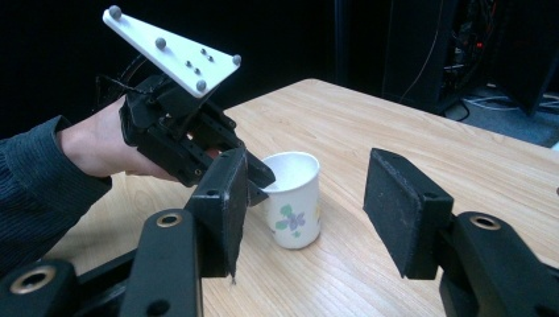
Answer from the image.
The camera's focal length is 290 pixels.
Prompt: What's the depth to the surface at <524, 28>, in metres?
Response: 1.44

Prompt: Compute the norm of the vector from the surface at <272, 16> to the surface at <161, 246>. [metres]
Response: 1.33

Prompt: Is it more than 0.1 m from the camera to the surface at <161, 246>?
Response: No.

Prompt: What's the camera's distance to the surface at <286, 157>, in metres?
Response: 0.30

